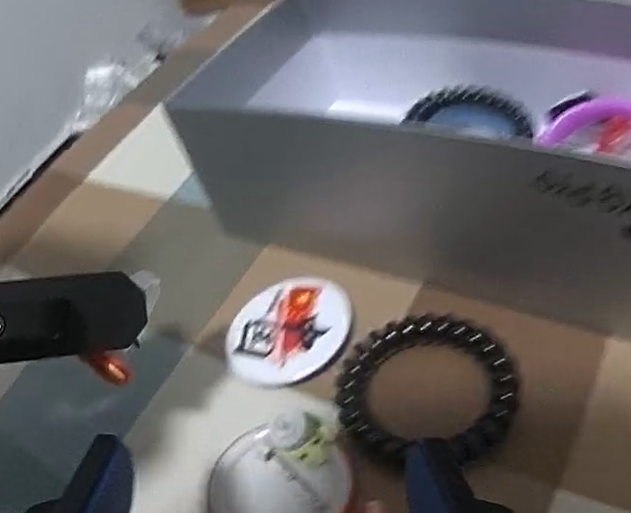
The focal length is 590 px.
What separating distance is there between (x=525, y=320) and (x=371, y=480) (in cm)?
6.8

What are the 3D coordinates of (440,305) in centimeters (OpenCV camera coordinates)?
(4.0, 1.5, 18.7)

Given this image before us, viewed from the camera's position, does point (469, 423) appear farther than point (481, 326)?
No

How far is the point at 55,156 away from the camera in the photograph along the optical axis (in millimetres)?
1082

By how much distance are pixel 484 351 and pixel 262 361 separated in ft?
0.222

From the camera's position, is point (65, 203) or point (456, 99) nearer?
point (456, 99)

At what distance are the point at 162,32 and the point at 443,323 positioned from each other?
1.180m

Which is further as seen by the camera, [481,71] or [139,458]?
[481,71]

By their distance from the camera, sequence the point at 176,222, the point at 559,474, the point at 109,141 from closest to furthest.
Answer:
the point at 559,474 < the point at 176,222 < the point at 109,141

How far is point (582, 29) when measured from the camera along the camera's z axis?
0.631ft

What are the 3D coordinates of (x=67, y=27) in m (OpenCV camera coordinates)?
(-0.479, -0.461, 1.038)

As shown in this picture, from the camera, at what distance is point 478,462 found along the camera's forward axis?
14.7cm

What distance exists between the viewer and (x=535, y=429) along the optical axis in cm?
14.9

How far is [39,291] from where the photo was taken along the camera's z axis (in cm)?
11.9

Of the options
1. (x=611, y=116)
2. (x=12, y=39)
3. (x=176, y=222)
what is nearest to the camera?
(x=611, y=116)

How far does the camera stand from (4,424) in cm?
19.5

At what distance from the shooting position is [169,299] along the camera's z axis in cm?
22.0

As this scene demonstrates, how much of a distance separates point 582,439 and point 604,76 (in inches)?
5.32

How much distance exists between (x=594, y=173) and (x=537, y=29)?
10.3 cm

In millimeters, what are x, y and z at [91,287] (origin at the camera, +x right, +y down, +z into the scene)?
(-51, 7, 129)

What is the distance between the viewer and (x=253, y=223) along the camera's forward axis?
0.221m

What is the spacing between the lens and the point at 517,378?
156 mm

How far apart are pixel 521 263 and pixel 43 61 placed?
3.606 ft
